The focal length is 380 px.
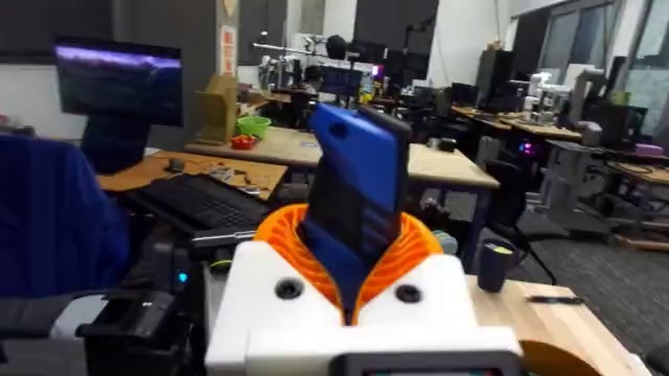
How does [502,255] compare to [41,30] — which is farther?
[41,30]

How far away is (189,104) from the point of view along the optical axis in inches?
84.04

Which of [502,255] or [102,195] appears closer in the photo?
[502,255]

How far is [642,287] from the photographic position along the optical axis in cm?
264.7

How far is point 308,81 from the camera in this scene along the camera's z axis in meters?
4.003

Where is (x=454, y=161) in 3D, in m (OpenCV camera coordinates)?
(0.716, -0.134, 2.375)

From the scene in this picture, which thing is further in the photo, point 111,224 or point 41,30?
point 41,30

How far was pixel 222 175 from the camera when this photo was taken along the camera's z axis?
1.654 meters

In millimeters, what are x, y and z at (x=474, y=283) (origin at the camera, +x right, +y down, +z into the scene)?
(317, 237, 896)

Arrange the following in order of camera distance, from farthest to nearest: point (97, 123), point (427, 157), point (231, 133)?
1. point (427, 157)
2. point (231, 133)
3. point (97, 123)

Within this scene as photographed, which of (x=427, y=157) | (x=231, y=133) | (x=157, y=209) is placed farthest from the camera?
(x=427, y=157)

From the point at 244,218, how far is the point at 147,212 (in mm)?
276

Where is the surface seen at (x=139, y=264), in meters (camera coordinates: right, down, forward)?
(-0.806, 0.332, 1.544)

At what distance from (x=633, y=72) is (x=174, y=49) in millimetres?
5216

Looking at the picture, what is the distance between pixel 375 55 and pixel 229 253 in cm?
466.0

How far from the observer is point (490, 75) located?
5249 mm

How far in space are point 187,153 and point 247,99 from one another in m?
1.825

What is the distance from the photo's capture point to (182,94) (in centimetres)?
164.4

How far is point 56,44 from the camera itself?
1639 millimetres

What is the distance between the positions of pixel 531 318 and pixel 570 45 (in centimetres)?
520.3

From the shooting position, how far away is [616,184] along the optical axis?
3.811m

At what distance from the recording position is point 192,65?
8.426ft

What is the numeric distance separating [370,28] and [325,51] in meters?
1.341
